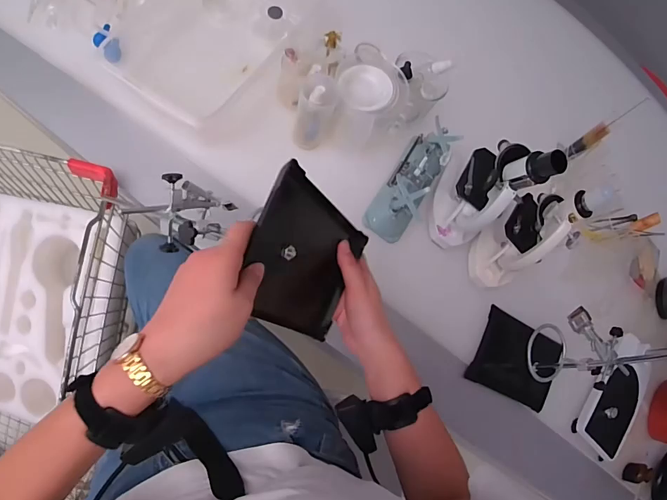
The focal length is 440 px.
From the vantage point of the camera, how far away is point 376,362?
0.475 meters

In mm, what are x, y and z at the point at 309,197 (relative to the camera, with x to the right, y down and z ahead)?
(-22, -49, 405)

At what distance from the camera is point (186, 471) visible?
380 mm

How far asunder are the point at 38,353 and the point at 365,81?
0.759 meters

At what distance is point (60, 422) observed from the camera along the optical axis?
0.265 m

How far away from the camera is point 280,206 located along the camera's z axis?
375 millimetres

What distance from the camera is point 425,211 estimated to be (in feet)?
2.467

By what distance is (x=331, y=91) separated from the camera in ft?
1.921

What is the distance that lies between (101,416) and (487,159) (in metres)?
0.627

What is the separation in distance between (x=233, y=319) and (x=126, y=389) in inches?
3.69

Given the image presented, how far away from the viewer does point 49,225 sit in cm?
69.7

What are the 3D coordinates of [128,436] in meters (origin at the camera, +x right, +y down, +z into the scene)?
(-0.150, 0.154, 0.295)

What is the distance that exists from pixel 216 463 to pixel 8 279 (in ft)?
1.995

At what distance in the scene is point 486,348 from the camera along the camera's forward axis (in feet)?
2.462

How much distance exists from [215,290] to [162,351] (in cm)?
5.9

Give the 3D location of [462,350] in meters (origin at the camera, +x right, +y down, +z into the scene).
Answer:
(0.230, 0.174, 0.720)

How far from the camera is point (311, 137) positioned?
2.288 ft
